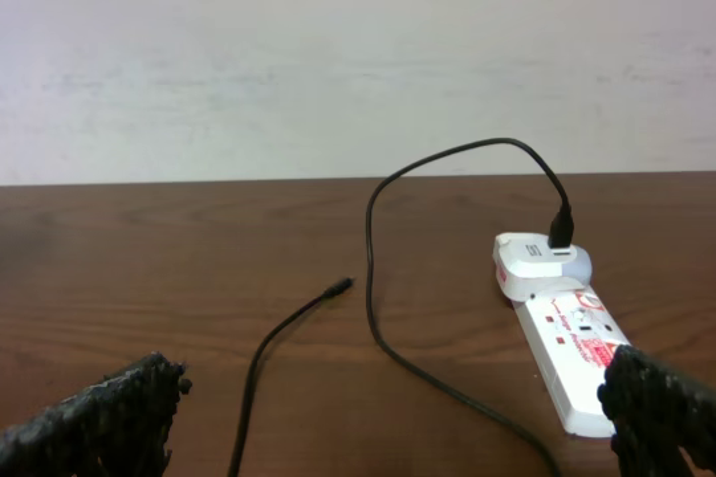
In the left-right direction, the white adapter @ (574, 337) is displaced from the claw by 5.4 inches right.
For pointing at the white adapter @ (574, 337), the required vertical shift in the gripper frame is down.
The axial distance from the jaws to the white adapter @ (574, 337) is 7.0 inches.
